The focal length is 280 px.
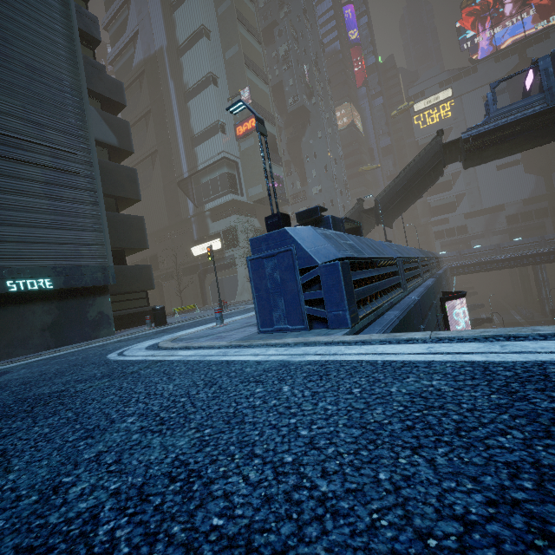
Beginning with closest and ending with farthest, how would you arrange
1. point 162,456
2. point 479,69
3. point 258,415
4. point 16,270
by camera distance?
point 162,456 → point 258,415 → point 16,270 → point 479,69

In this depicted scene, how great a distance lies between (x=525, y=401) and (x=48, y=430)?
3.62 metres

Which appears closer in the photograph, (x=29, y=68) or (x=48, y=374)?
(x=48, y=374)

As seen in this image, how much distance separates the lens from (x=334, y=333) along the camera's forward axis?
4.56 m

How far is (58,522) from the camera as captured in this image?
129 cm

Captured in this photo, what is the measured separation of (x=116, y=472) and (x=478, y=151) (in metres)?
25.9

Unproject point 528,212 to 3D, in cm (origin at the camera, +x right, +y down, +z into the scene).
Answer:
(6067, -1561, 6706)

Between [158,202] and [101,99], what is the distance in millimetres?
24999

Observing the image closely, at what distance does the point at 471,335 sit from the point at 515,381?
1.32 m

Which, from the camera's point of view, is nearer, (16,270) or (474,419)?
(474,419)

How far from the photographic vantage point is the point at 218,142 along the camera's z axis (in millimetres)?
33344

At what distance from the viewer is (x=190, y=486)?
138 cm

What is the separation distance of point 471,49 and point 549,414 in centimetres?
10273

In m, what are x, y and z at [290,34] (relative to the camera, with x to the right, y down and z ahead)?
(2.10, -40.65, 46.38)

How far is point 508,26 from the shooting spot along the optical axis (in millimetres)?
66625

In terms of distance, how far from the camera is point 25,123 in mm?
10281

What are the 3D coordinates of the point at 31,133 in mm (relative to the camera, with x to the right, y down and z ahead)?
(-9199, -5370, 10383)

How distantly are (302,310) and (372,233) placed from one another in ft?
232

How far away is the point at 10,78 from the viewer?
10133 millimetres

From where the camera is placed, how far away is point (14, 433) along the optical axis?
252 centimetres

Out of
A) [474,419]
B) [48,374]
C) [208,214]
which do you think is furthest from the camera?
[208,214]

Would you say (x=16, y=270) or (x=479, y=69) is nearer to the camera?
(x=16, y=270)

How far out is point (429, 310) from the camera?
458 inches
